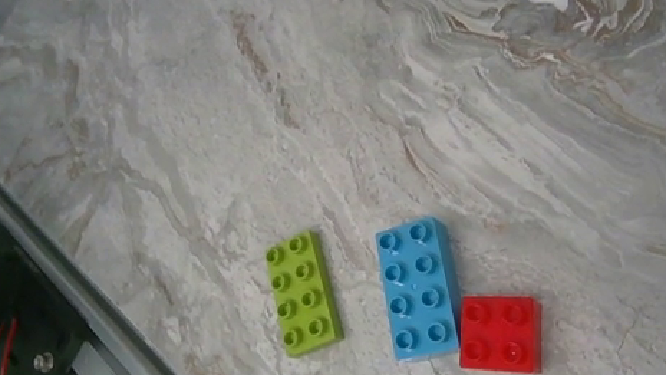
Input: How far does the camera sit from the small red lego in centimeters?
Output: 24.1
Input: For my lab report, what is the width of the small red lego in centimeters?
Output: 3.3
